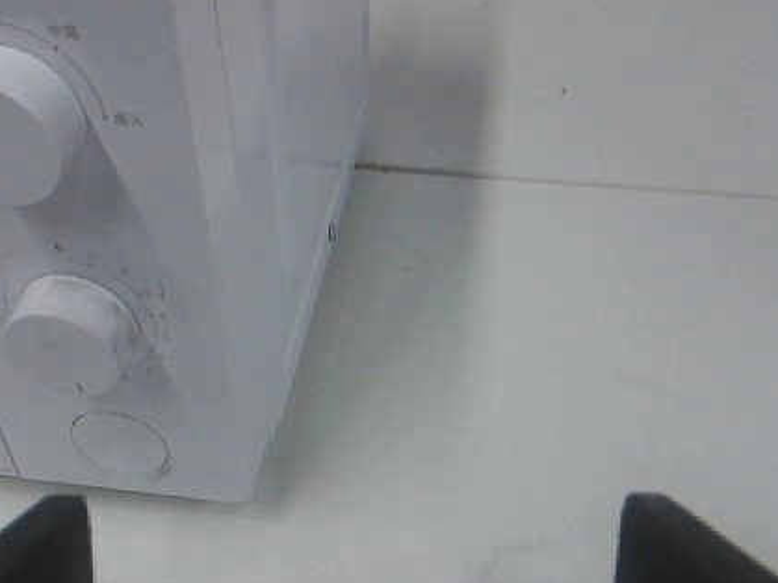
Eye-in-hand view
With y measured upward from the image's bottom edge, which of the round button located at x=117, y=444 or the dial knob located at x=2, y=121 comes first when sorting by y ascending?
A. the round button B. the dial knob

A. the round button

Turning the image 90 degrees clockwise, in which half would the dial knob land, bottom or top?
A. bottom B. top

B. top

Suppose the image is mirrored so that its left and right trade places. Is the dial knob then on the right or left side?
A. right B. left

A. right

With the camera held level facing south, which way from centre lies the microwave located at x=60, y=130, west or east?
A. east B. west

A. east

For a grab at the centre of this view, which way would the grab be too far relative to the microwave located at x=60, y=130, right or left?
A. left B. right

B. right

